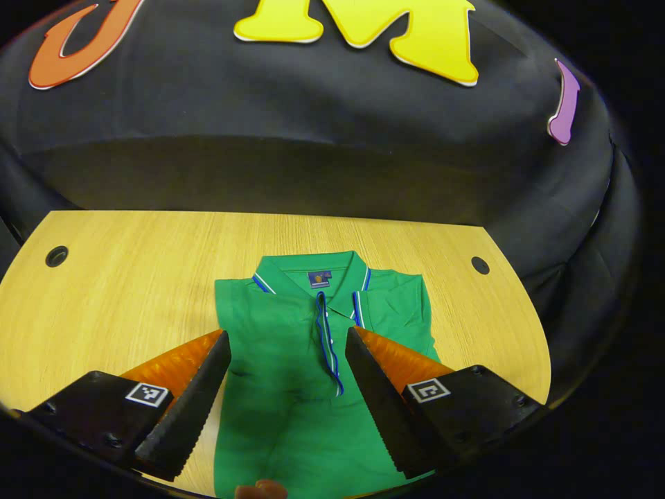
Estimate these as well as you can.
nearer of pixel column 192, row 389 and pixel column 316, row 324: Pixel column 192, row 389.
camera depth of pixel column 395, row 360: 3.9 inches.
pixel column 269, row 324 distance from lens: 9.6 inches.
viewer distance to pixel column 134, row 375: 2.0 inches.
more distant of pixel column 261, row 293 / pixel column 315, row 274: Pixel column 315, row 274.
